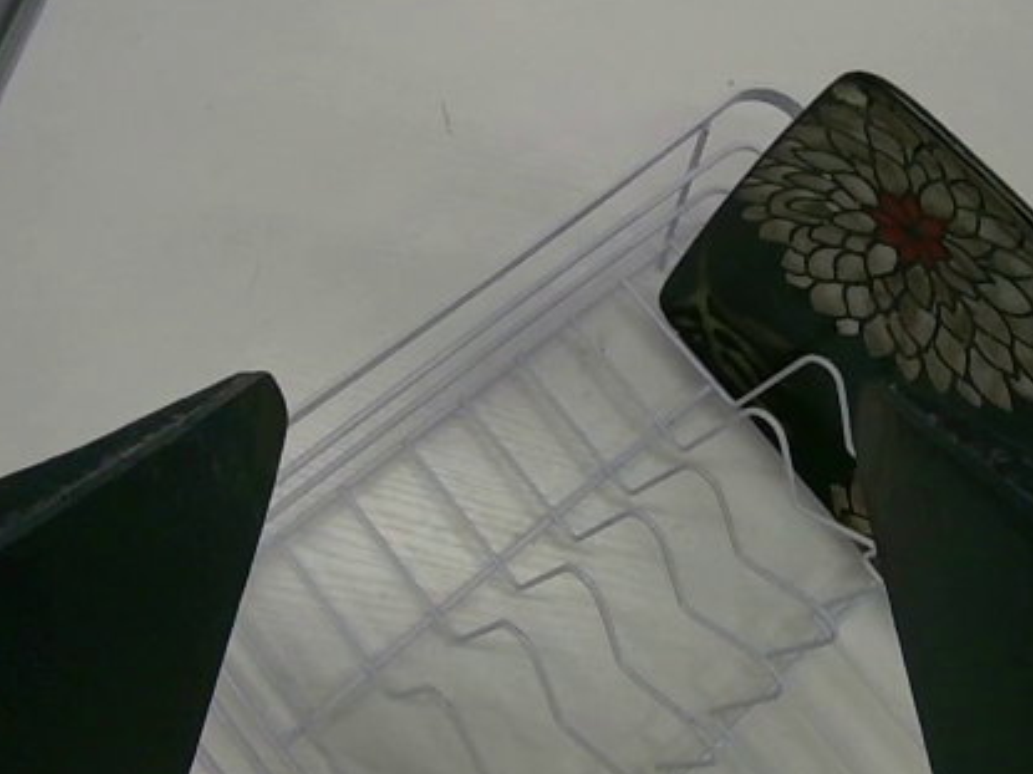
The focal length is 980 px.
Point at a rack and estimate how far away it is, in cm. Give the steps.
Pixel: (546, 566)
Opposite edges: (398, 344), (703, 768)
Apparent span = √((703 − 398)² + (768 − 344)²) = 522 px
Physical span ≈ 21.6 cm
Distance = focal length × physical span ÷ apparent span = 980 × 21.6 ÷ 522 = 40.6 cm
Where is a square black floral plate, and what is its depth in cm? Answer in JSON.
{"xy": [872, 250], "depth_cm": 31.9}
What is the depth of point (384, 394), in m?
0.417
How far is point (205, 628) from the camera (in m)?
0.122
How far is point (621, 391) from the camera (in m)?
0.437
